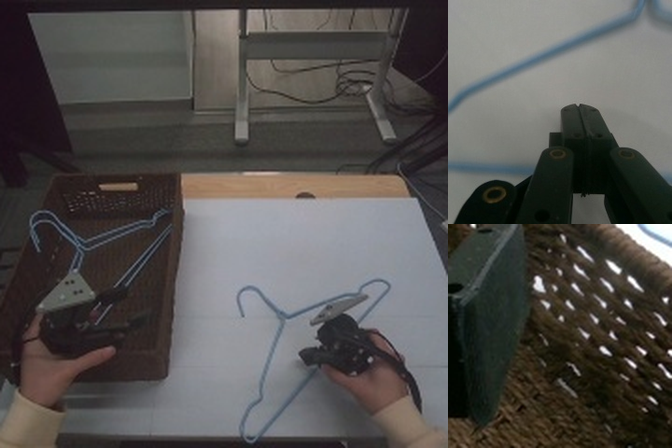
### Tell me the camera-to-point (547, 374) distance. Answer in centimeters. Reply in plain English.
Maybe 25.0 cm.

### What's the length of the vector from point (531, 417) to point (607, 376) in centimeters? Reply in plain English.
About 5.3 cm apart.

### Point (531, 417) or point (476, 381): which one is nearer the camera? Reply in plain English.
Point (476, 381) is closer to the camera.

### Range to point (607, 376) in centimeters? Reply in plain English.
Somewhere near 20.4 cm.

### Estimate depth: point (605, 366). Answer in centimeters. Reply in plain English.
It's roughly 20.0 cm from the lens.

